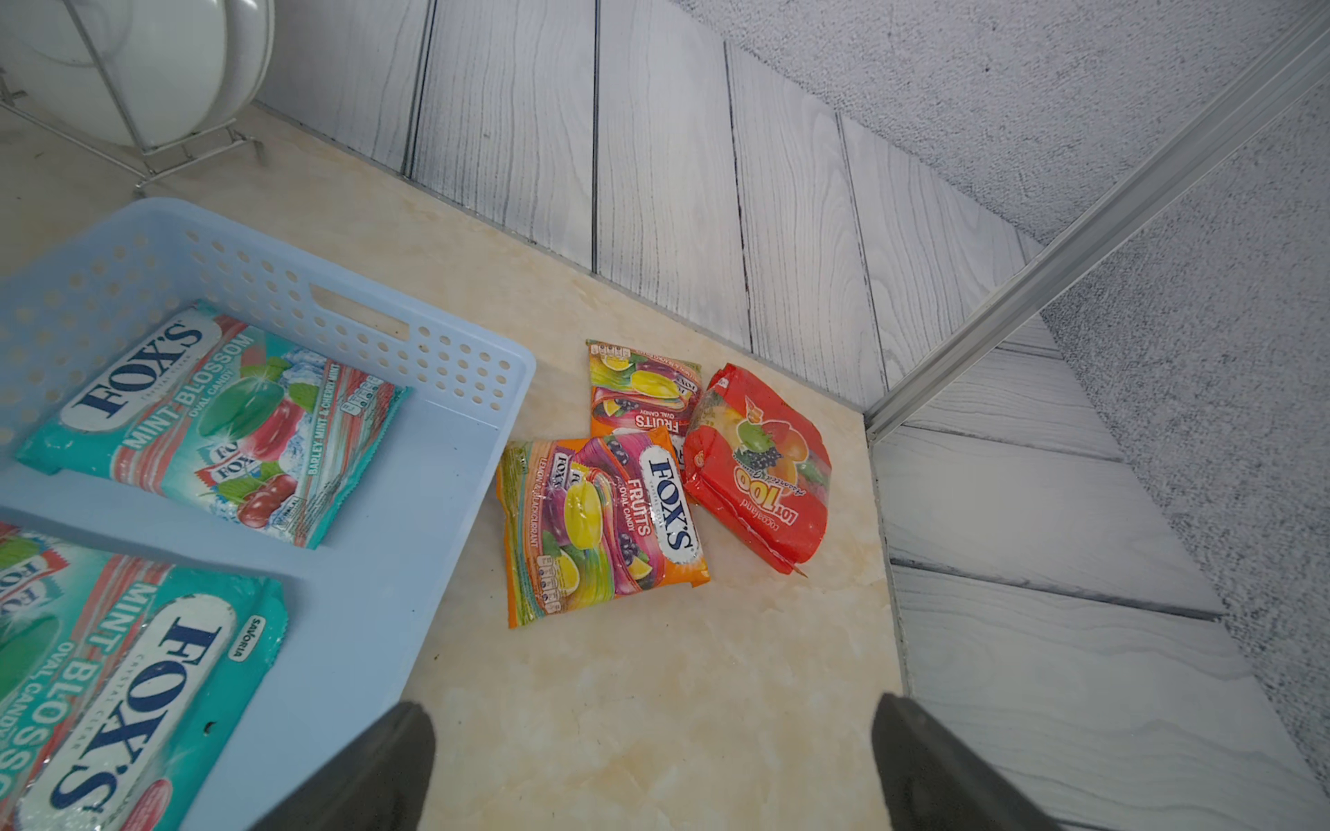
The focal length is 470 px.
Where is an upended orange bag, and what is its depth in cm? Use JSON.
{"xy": [755, 454], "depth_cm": 41.6}
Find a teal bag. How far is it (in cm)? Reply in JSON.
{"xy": [136, 645], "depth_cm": 22.5}
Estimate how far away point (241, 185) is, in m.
0.416
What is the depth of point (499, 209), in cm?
53.8
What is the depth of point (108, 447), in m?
0.262
